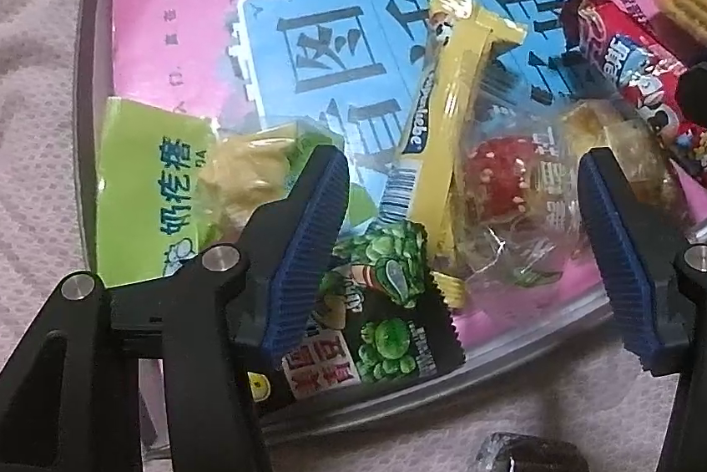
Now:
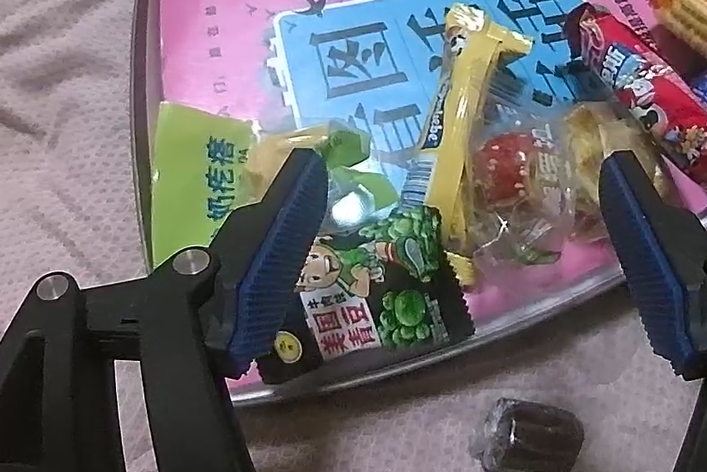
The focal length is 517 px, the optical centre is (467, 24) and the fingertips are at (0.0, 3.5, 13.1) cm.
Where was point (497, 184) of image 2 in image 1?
[492, 197]
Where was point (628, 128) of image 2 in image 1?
[635, 130]
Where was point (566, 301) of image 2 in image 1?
[566, 323]
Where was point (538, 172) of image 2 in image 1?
[541, 184]
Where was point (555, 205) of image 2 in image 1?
[559, 221]
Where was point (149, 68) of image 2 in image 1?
[98, 58]
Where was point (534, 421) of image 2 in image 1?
[535, 459]
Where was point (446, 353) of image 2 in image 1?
[436, 395]
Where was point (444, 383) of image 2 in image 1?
[431, 419]
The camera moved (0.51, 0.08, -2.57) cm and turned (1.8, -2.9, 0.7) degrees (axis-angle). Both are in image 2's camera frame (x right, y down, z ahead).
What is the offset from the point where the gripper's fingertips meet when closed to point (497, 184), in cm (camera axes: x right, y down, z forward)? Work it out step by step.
In image 1: (492, 197)
Lens distortion: small
Corrected for the turn = (492, 197) rotated by (-1.8, 2.9, -0.7) degrees = (521, 215)
Disparity in y = 215 - 184 = 31 px
Pixels from centre = 215 - 24 = 191 px
Depth = (focal length * move down - pixels from centre * move ahead) / disparity = (517 * 0.08 - 191 * (-2.57)) / 31 = (41.36 - (-490.87)) / 31 = 532.23 / 31 = 17.2 cm
Right of the camera ~ 1.0 cm
Down from the camera ~ 5.5 cm
From the fingertips = (right, down, depth) - fingertips = (1.0, 5.5, 17.2) - (0.0, 3.5, 13.1) = (1.0, 2.0, 4.1) cm
Between the fingers? no
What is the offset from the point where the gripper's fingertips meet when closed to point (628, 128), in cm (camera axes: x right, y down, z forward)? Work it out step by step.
In image 1: (635, 130)
Lens distortion: small
Corrected for the turn = (635, 130) rotated by (-1.8, 2.9, -0.7) degrees = (667, 147)
Disparity in x = 667 - 628 = 39 px
Pixels from centre = 667 - 467 = 200 px
Depth = (focal length * move right - pixels from centre * move ahead) / disparity = (517 * 0.51 - 200 * (-2.57)) / 39 = (263.67 - (-514)) / 39 = 777.67 / 39 = 19.9 cm
Right of the camera ~ 6.5 cm
Down from the camera ~ 4.2 cm
From the fingertips = (right, down, depth) - fingertips = (6.5, 4.2, 19.9) - (0.0, 3.5, 13.1) = (6.5, 0.7, 6.8) cm
Between the fingers? no
